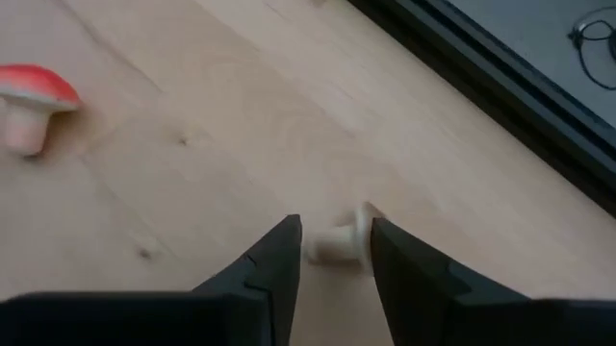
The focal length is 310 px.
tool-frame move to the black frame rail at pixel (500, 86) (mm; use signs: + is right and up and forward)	[85, 43, 66]
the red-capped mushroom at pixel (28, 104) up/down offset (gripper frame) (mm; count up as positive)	39
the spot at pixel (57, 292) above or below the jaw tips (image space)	below
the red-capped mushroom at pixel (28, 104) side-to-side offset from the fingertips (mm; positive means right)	-123
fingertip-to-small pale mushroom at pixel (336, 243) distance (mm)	25
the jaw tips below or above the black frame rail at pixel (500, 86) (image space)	below
